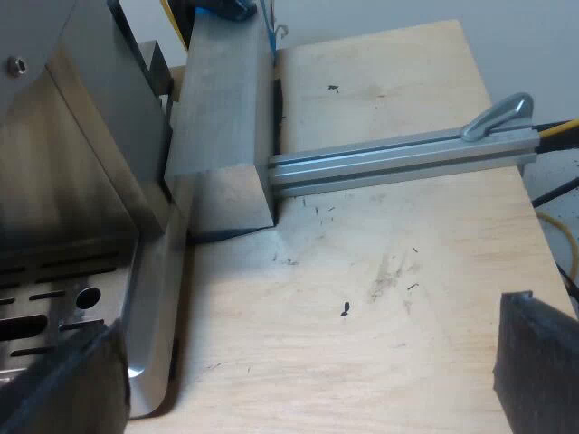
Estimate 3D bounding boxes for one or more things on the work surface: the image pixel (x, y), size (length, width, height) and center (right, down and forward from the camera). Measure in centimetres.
1. aluminum extrusion bar: [441, 153]; [23.6, 3.2, 2.8]; [10.1, -5.0, 50.7] cm

